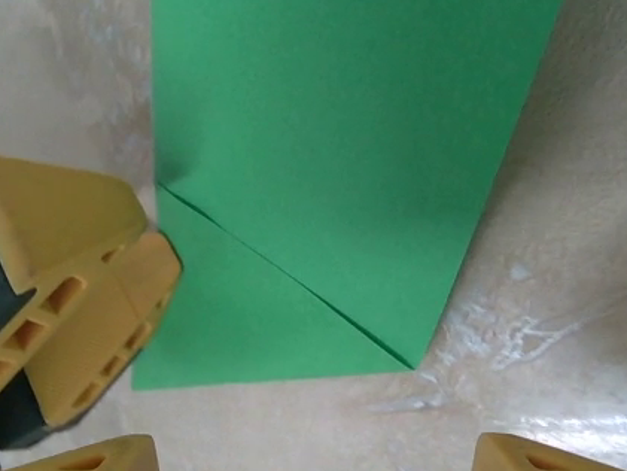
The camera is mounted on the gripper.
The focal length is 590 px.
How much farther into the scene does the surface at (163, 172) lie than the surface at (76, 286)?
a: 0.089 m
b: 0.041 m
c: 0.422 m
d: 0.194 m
b

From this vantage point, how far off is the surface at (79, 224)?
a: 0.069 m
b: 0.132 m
b

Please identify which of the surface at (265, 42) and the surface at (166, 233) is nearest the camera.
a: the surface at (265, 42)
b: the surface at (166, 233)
a

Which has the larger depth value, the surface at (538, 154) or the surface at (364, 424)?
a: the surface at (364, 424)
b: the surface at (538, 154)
a

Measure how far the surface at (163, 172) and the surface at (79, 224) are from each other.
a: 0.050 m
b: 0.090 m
a

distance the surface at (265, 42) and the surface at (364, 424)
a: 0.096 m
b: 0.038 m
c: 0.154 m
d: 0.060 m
a

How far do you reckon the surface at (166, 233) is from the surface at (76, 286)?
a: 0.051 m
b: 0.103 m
a

